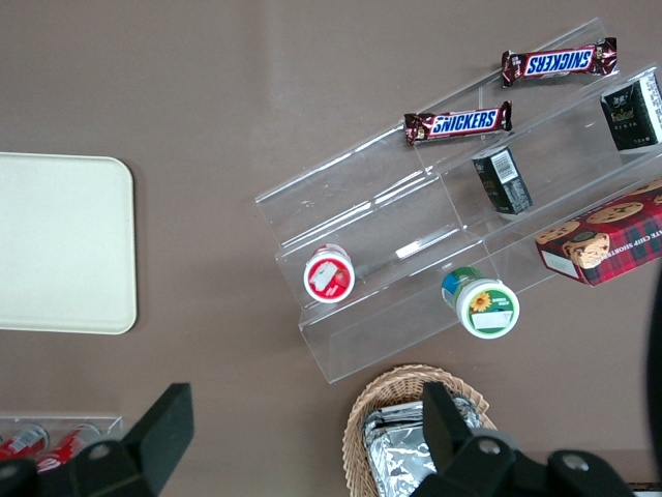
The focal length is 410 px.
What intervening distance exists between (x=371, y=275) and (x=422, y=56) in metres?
0.299

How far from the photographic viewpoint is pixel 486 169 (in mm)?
450

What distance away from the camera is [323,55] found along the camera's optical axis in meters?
0.540

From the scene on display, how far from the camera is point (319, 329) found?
588 mm

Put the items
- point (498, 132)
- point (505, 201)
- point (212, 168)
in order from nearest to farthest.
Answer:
point (505, 201)
point (498, 132)
point (212, 168)

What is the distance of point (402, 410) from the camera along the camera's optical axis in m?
0.573

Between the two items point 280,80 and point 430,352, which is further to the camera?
point 430,352

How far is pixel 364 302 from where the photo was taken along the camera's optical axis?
0.590 metres

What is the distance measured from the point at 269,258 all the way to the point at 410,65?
32.1 centimetres

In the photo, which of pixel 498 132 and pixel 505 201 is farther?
pixel 498 132

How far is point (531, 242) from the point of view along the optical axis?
0.446 m

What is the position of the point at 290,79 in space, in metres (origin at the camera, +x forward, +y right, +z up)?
(0.546, -0.063, 0.221)

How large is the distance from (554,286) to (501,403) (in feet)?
0.634

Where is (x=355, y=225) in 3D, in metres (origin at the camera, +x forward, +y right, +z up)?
(0.570, 0.025, 0.028)

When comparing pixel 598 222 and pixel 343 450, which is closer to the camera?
pixel 598 222

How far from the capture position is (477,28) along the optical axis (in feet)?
1.742

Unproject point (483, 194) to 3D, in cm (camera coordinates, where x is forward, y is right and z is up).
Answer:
(56.0, 19.9, 7.0)

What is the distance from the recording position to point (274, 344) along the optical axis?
0.608 metres

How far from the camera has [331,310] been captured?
19.98 inches

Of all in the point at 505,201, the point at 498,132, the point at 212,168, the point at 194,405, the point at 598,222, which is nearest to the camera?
the point at 598,222

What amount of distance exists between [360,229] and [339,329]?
14.7 centimetres

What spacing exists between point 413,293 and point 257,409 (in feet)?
0.969

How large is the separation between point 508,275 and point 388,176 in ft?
0.657
